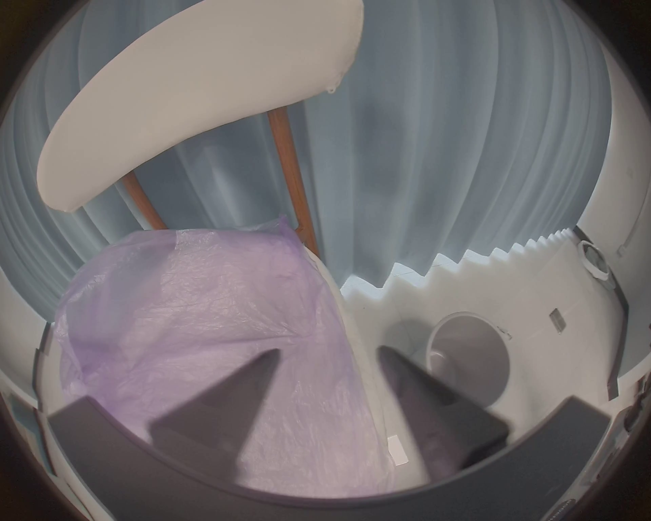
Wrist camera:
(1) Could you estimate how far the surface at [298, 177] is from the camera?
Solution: 27.3cm
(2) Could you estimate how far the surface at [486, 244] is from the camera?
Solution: 69.4cm
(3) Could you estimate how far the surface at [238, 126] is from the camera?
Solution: 25.5cm
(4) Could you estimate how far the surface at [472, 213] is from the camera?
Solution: 56.7cm
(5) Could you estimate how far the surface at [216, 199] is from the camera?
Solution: 33.8cm
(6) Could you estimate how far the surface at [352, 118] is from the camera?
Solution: 29.7cm
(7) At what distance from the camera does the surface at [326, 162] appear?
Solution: 33.7cm
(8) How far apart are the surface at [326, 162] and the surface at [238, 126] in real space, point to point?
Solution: 18.7cm
